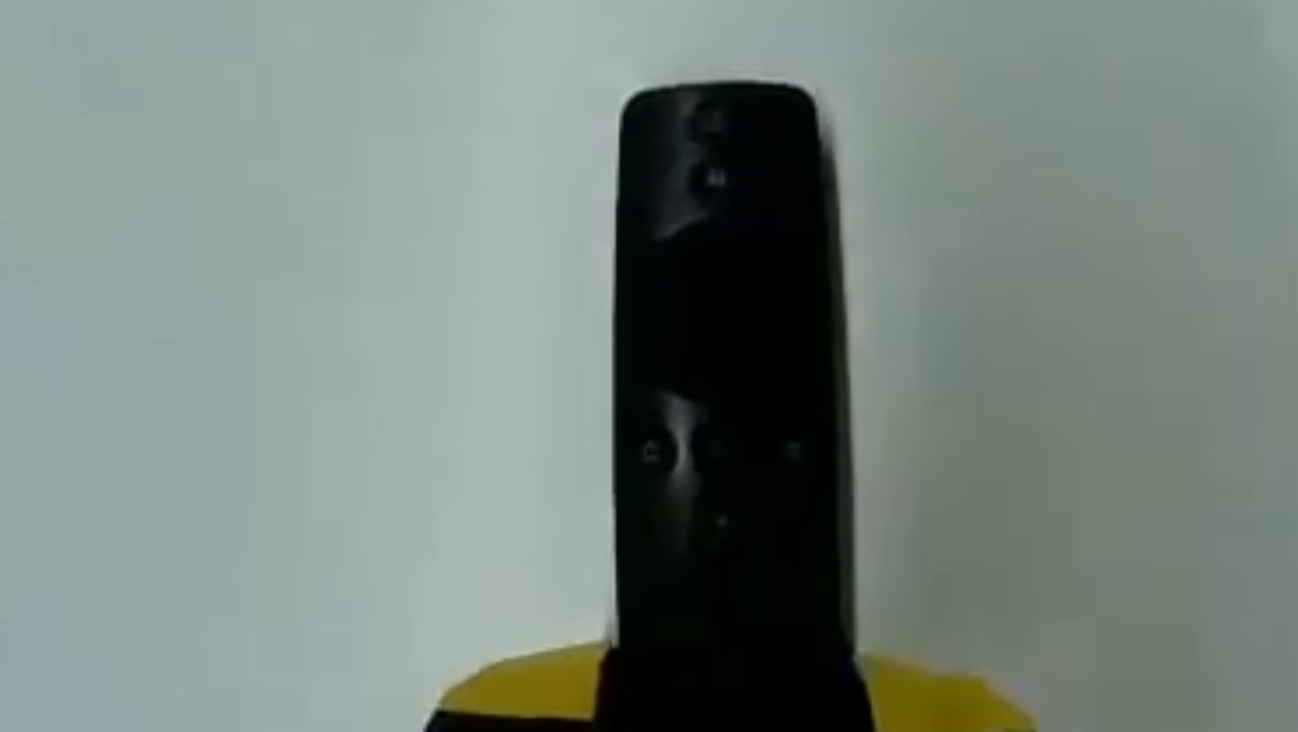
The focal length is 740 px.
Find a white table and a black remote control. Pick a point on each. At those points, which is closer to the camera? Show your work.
White table: at (215, 159), depth ≈ 15.5 cm
Black remote control: at (722, 443), depth ≈ 11.5 cm
Depths: 11.5 < 15.5
Answer: black remote control
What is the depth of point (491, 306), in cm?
14.2
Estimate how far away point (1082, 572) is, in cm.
12.4
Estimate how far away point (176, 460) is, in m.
0.136
